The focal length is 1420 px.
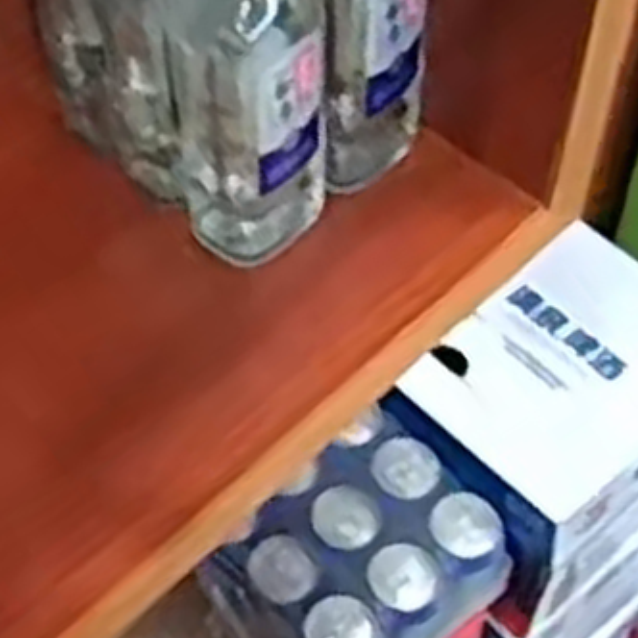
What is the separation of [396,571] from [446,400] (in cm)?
14.9

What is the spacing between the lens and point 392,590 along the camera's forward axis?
109.0cm

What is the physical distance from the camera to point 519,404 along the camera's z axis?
3.844ft

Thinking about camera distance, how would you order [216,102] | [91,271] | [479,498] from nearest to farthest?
[216,102], [91,271], [479,498]

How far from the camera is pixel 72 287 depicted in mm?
795

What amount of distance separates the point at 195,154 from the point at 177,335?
11.8 centimetres

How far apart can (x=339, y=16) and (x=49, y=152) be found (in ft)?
0.634

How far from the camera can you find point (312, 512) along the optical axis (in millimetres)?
1109

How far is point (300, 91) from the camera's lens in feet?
2.323

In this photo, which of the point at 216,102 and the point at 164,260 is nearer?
the point at 216,102

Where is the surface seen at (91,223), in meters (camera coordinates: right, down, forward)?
(-0.130, -0.054, 0.804)

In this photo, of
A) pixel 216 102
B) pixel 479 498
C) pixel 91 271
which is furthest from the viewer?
pixel 479 498

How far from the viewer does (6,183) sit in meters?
0.782

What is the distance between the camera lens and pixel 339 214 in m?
0.820

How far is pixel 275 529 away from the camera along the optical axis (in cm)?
110.2

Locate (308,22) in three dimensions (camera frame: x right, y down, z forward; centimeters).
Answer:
(-0.6, -14.6, 70.4)

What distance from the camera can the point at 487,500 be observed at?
3.654 ft

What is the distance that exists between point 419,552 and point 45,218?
463 mm

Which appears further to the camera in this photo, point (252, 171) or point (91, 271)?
point (91, 271)

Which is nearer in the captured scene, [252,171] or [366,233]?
[252,171]

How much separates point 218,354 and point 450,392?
0.391 m

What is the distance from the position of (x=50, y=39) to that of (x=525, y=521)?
1.803 feet

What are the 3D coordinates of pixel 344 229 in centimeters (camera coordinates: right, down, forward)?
(1.4, -5.1, 82.2)
